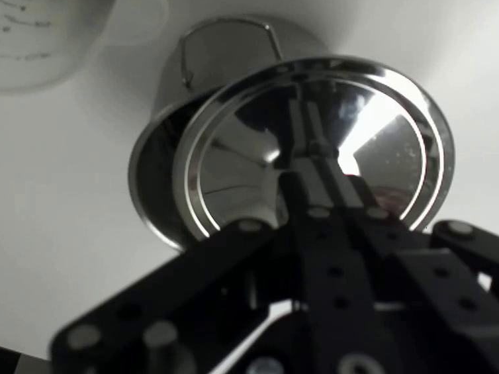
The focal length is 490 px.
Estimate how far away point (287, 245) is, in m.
0.122
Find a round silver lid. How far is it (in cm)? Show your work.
Pixel: (383, 124)
Edges: (176, 151), (451, 139)
Span in the image = √((451 − 176)² + (151 − 139)²) = 275 px
Physical span ≈ 10.4 cm
Depth = focal length × physical span ÷ span in the image = 490 × 10.4 ÷ 275 = 18.5 cm
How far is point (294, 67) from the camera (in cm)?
17.2
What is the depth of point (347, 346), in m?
0.075
